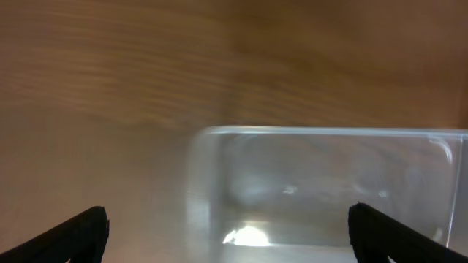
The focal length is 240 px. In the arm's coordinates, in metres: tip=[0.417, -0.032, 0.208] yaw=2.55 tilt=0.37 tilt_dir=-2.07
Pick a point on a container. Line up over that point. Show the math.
Container: at (280, 178)
Going straight down, the gripper lands at: (241, 143)
Error right in the picture ≈ 0.053 m
Error up in the picture ≈ -0.046 m
Picture right, in the arm's axes = (cos(yaw), sin(yaw)) = (cos(2.55), sin(2.55)) = (-0.830, 0.558)
Picture up, in the arm's axes = (-sin(yaw), cos(yaw)) = (-0.558, -0.830)
Move = error right × picture right + error up × picture up = 0.053 × (-0.830, 0.558) + (-0.046) × (-0.558, -0.830) = (-0.018, 0.068) m
New position = tip + move = (0.417, -0.032) + (-0.018, 0.068) = (0.399, 0.036) m
Distance to move = √((-0.018)² + 0.068²) = 0.070 m
Already lined up (within 0.02 m)? 0.070 ≥ 0.02, so no
